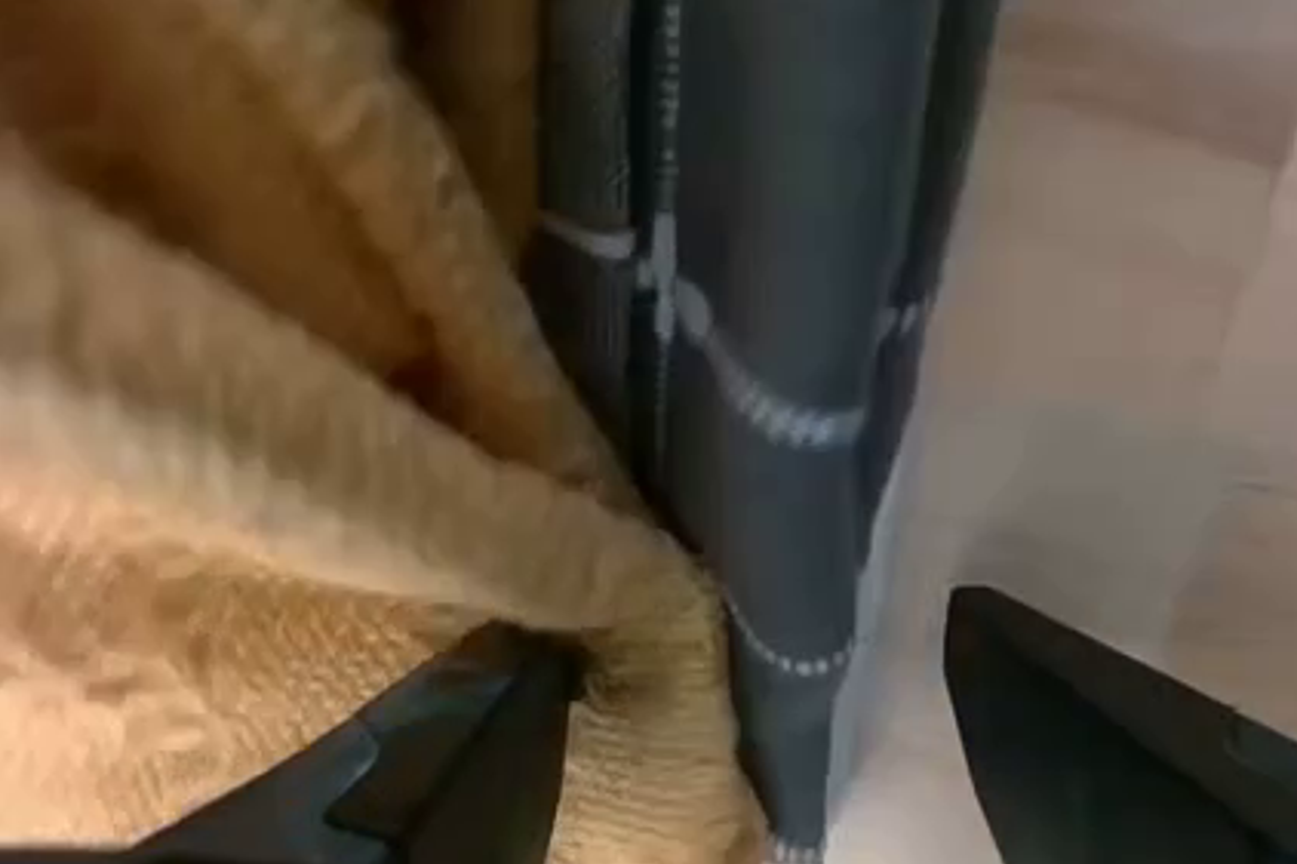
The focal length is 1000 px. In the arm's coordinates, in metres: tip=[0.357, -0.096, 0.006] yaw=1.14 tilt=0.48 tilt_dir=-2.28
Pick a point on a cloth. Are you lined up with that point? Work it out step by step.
Cloth: at (751, 161)
Spot straight below the gripper: (774, 641)
Gap right in the image ≈ 0.002 m
Gap up in the image ≈ 0.049 m
Image right, in the arm's axes = (cos(yaw), sin(yaw)) = (cos(1.14), sin(1.14)) = (0.418, 0.909)
Image up, in the arm's axes = (-sin(yaw), cos(yaw)) = (-0.909, 0.418)
Move = gap right × image right + gap up × image up = 0.002 × (0.418, 0.909) + 0.049 × (-0.909, 0.418) = (-0.044, 0.022) m
Goal = tip + move = (0.357, -0.096) + (-0.044, 0.022) = (0.313, -0.074) m
Distance to move = √((-0.044)² + 0.022²) = 0.049 m
Lined up (within 0.02 m)? 0.049 ≥ 0.02, so no
